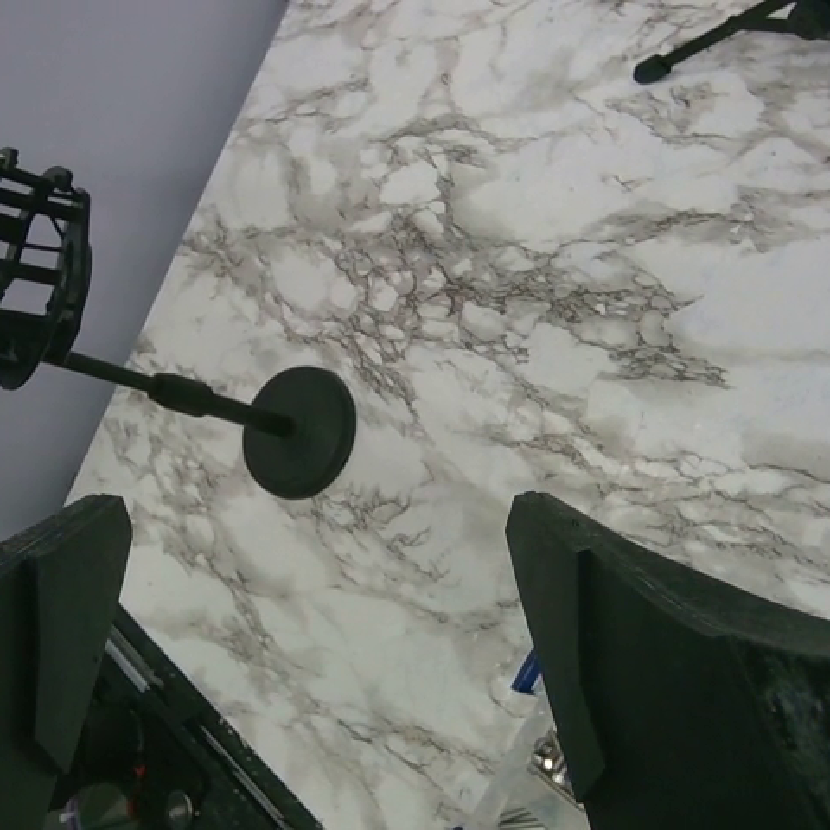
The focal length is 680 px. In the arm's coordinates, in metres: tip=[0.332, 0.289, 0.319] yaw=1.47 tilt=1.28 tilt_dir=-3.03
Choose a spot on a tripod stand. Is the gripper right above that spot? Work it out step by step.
Tripod stand: at (811, 26)
Where the gripper would land: (648, 596)
Error right in the image ≈ 0.138 m
Error up in the image ≈ 0.274 m
Image right, in the arm's axes = (cos(yaw), sin(yaw)) = (cos(1.47), sin(1.47)) = (0.101, 0.995)
Image up, in the arm's axes = (-sin(yaw), cos(yaw)) = (-0.995, 0.101)
Move = error right × image right + error up × image up = 0.138 × (0.101, 0.995) + 0.274 × (-0.995, 0.101) = (-0.259, 0.165) m
New position = tip + move = (0.332, 0.289) + (-0.259, 0.165) = (0.073, 0.454) m
Length of the move = √((-0.259)² + 0.165²) = 0.307 m
Lined up (within 0.02 m)? 0.307 ≥ 0.02, so no
